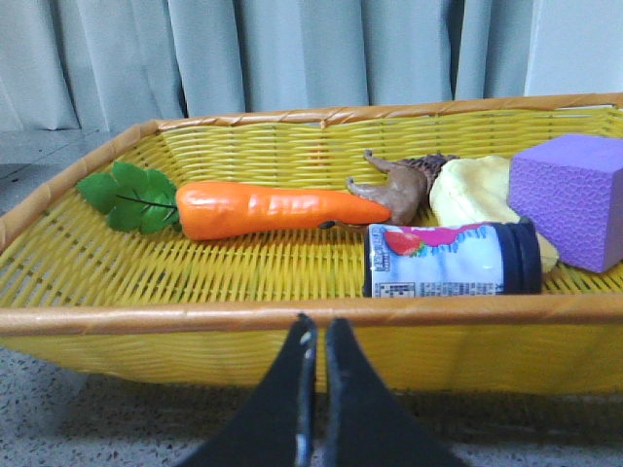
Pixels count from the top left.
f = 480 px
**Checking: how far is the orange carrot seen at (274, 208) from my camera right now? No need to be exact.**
The distance from the camera to the orange carrot seen at (274, 208) is 31 cm.

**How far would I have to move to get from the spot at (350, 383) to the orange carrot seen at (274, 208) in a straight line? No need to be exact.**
The distance separating the spot at (350, 383) and the orange carrot seen at (274, 208) is roughly 23 cm.

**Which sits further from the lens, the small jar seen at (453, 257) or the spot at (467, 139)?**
Measured from the camera, the farther of the spot at (467, 139) and the small jar seen at (453, 257) is the spot at (467, 139).

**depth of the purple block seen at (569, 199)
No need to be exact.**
Seen from the camera, the purple block seen at (569, 199) lies at a depth of 27 cm.

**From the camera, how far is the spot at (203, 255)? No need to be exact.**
Seen from the camera, the spot at (203, 255) lies at a depth of 31 cm.

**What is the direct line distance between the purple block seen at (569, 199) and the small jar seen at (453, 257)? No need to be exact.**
A string stretched from the purple block seen at (569, 199) to the small jar seen at (453, 257) would measure 10 cm.

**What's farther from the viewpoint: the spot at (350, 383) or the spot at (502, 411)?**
Of the spot at (350, 383) and the spot at (502, 411), the one sitting further away is the spot at (502, 411).

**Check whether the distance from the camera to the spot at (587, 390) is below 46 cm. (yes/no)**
yes

